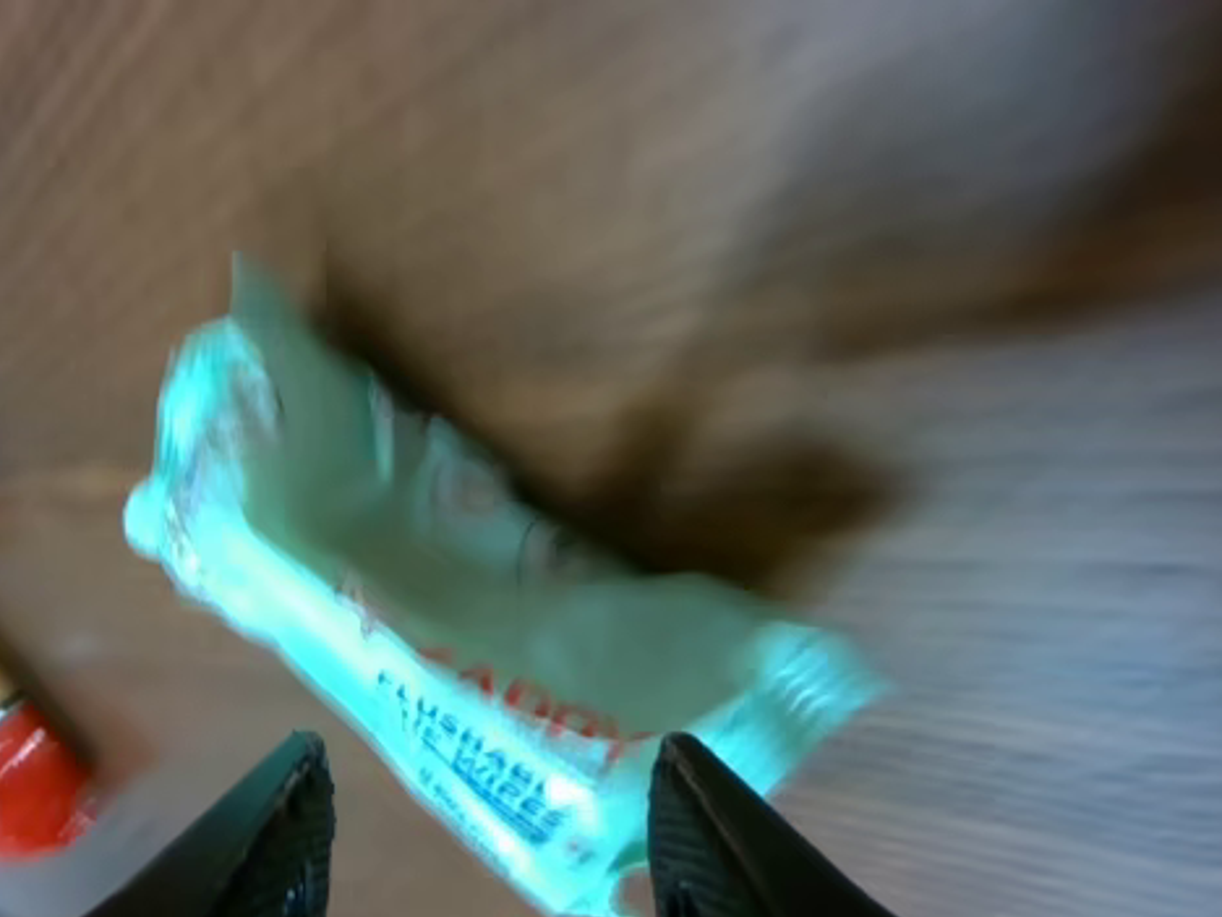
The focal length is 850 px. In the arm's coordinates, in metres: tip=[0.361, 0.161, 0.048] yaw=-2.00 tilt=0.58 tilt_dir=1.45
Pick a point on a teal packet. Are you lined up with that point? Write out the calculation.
Teal packet: pixel (513, 662)
Going straight down, the gripper lands at: (678, 515)
Offset right in the image ≈ -0.009 m
Offset up in the image ≈ -0.007 m
Image right, in the arm's axes = (cos(yaw), sin(yaw)) = (cos(-2.00), sin(-2.00)) = (-0.416, -0.909)
Image up, in the arm's axes = (-sin(yaw), cos(yaw)) = (0.909, -0.416)
Move = offset right · image right + offset up · image up = -0.009 · (-0.416, -0.909) + (-0.007) · (0.909, -0.416) = (-0.003, 0.011) m
Goal = tip + move = (0.361, 0.161) + (-0.003, 0.011) = (0.358, 0.172) m
Distance to move = √((-0.003)² + 0.011²) = 0.011 m
Lined up (within 0.02 m)? 0.011 < 0.02, so yes
